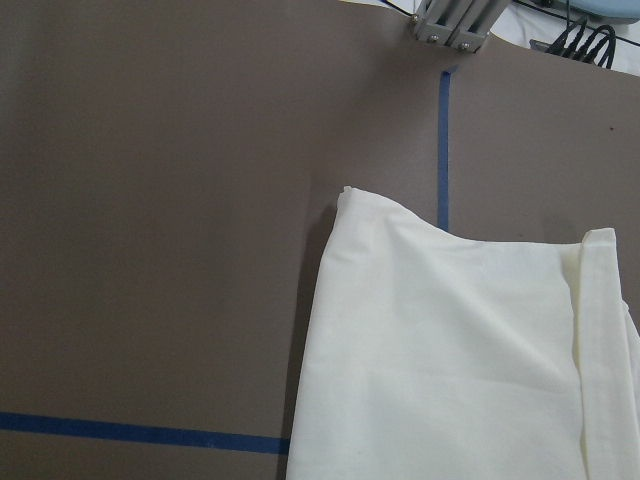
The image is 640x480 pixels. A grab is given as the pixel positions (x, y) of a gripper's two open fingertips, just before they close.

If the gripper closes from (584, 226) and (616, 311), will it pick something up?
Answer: Yes

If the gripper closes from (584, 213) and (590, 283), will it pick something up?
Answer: Yes

